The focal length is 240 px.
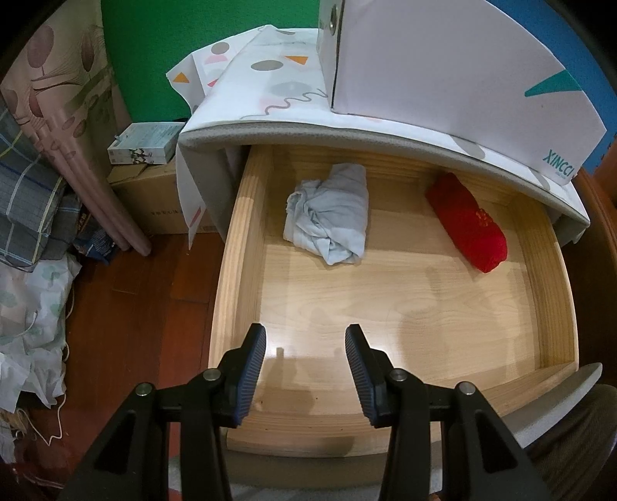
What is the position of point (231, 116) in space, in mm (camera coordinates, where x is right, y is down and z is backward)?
(-48, -97, -127)

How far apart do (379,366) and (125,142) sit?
2.143 feet

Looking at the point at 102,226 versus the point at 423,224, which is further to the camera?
the point at 102,226

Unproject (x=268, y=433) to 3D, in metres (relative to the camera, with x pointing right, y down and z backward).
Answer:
(-0.022, 0.104, -0.118)

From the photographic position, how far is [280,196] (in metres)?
0.272

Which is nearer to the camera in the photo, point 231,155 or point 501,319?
point 231,155

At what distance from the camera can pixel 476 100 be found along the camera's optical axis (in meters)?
0.104

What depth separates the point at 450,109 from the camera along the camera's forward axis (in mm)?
116

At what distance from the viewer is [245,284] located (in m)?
0.172

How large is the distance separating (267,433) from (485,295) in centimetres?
28.3

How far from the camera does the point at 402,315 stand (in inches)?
8.75

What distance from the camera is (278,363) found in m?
0.200

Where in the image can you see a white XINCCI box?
[455, 77]

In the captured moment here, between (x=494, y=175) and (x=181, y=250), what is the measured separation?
2.231ft

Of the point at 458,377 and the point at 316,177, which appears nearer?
the point at 458,377

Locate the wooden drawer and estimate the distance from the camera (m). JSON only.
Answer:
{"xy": [231, 266], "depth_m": 0.157}

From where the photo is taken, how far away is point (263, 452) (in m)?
0.107

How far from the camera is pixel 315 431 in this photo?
0.414ft

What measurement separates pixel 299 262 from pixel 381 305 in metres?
0.094
